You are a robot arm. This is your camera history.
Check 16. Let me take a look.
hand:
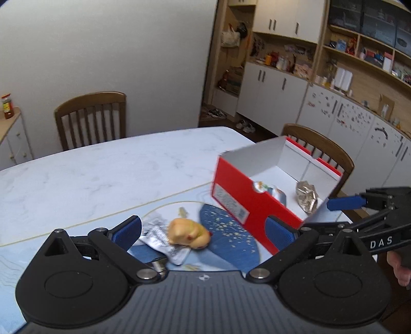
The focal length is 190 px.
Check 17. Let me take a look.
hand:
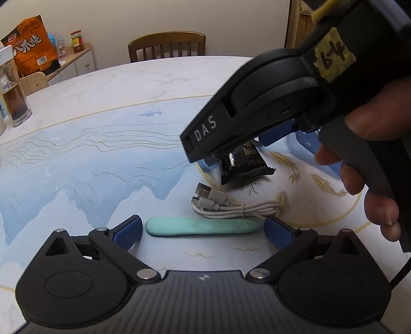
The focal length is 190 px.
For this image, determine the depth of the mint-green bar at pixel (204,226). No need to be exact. 6 inches, roughly.
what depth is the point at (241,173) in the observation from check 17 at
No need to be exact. It's about 7 inches away.
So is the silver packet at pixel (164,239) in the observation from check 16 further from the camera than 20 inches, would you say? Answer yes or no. no
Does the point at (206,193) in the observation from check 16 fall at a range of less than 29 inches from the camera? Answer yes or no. yes
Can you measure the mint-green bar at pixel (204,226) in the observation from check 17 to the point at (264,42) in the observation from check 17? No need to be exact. 53 inches
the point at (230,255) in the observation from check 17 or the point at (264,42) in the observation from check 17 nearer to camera It looks like the point at (230,255) in the observation from check 17 is nearer.
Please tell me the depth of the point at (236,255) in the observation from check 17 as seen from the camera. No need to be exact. Approximately 5 inches.
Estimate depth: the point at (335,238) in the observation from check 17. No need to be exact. Maybe 3 inches.
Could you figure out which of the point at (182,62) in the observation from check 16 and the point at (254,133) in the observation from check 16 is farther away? I think the point at (254,133) in the observation from check 16.
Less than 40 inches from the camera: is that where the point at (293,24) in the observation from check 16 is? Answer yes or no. no
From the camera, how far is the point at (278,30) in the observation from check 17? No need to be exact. It's 38 inches away.
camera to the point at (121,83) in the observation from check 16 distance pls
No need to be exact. I'd estimate 39 inches.
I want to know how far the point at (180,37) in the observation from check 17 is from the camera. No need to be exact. Roughly 35 inches from the viewpoint.
